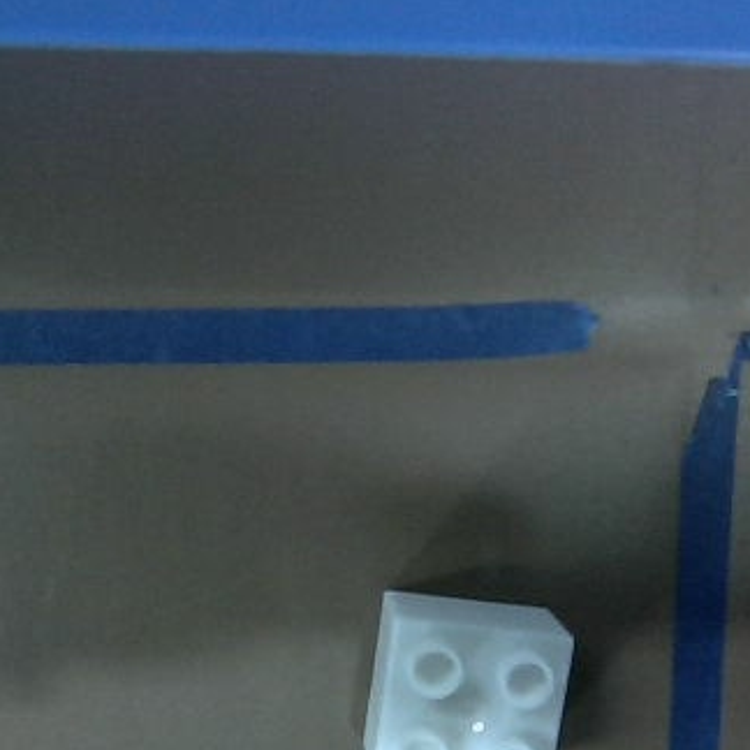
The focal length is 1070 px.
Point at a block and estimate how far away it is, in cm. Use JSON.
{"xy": [468, 674], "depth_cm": 18.4}
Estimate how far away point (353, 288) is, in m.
0.189
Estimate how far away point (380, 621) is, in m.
0.198
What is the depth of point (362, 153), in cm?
18.6
